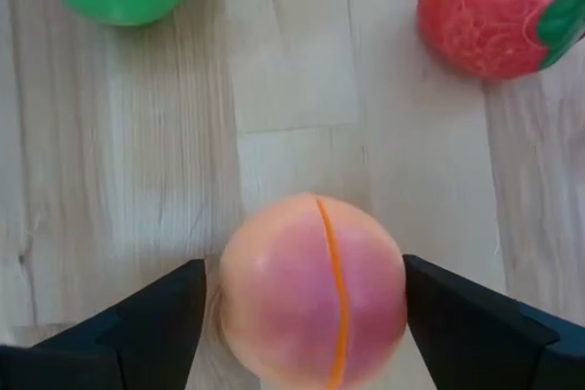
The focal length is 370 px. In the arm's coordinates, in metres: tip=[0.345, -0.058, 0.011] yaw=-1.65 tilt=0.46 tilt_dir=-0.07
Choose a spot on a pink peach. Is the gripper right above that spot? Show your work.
Pink peach: pixel (310, 295)
Spot straight below the gripper: (299, 273)
Offset right in the image: about 0.002 m
Offset up in the image: about -0.005 m
Image right, in the arm's axes = (cos(yaw), sin(yaw)) = (cos(-1.65), sin(-1.65)) = (-0.079, -0.997)
Image up, in the arm's axes = (-sin(yaw), cos(yaw)) = (0.997, -0.079)
Move = offset right * image right + offset up * image up = 0.002 * (-0.079, -0.997) + (-0.005) * (0.997, -0.079) = (-0.005, -0.002) m
Target = tip + move = (0.345, -0.058) + (-0.005, -0.002) = (0.340, -0.060) m
Length of the move = sqrt((-0.005)^2 + (-0.002)^2) = 0.005 m
Lined up (within 0.02 m)? 0.005 < 0.02, so yes
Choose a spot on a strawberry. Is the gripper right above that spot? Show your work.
Strawberry: pixel (490, 35)
Spot straight below the gripper: (299, 273)
Offset right in the image: about 0.056 m
Offset up in the image: about 0.068 m
Image right, in the arm's axes = (cos(yaw), sin(yaw)) = (cos(-1.65), sin(-1.65)) = (-0.079, -0.997)
Image up, in the arm's axes = (-sin(yaw), cos(yaw)) = (0.997, -0.079)
Move = offset right * image right + offset up * image up = 0.056 * (-0.079, -0.997) + 0.068 * (0.997, -0.079) = (0.063, -0.061) m
Target = tip + move = (0.345, -0.058) + (0.063, -0.061) = (0.408, -0.119) m
Length of the move = sqrt(0.063^2 + (-0.061)^2) = 0.088 m
Lined up (within 0.02 m)? 0.088 >= 0.02, so no
